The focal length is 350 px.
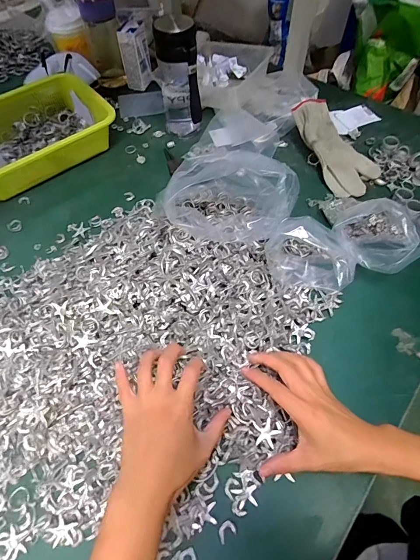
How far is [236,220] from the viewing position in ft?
1.73

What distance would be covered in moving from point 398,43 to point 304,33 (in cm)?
94.4

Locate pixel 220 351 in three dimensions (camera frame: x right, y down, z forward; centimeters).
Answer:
(1.3, 8.5, 41.6)

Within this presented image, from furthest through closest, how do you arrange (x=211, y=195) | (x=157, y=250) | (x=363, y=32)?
1. (x=363, y=32)
2. (x=211, y=195)
3. (x=157, y=250)

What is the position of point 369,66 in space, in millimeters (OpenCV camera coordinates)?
(630, -842, 1373)

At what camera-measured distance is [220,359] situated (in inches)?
16.26

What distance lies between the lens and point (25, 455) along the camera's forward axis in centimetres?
37.5

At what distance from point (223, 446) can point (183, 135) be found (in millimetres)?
561

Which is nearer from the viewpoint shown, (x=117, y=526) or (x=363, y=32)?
(x=117, y=526)

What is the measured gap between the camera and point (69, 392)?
1.250 feet

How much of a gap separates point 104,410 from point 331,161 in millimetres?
511

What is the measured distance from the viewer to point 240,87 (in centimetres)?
63.4

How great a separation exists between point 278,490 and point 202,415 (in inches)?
4.18

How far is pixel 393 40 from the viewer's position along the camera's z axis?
1.29 metres

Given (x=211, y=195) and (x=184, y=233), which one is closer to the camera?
(x=184, y=233)

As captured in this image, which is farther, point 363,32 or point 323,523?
point 363,32

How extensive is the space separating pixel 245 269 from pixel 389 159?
36.6 centimetres

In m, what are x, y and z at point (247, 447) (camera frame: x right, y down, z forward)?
(0.040, 0.178, 0.371)

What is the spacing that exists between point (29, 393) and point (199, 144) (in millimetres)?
492

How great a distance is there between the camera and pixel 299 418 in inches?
13.79

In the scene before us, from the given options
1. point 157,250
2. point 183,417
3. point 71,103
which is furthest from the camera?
point 71,103

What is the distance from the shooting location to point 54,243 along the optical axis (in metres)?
0.54

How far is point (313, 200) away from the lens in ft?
1.86
